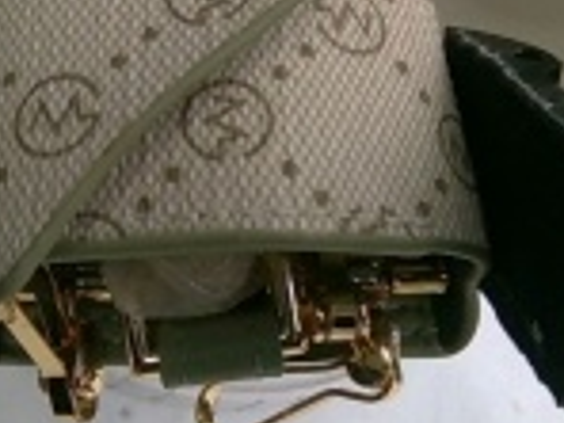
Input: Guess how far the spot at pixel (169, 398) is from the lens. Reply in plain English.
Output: The spot at pixel (169, 398) sits about 18.6 cm away.
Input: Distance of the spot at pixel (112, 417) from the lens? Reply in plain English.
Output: It's about 18.0 cm away.
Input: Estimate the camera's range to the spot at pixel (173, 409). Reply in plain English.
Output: 18.6 cm from the camera.
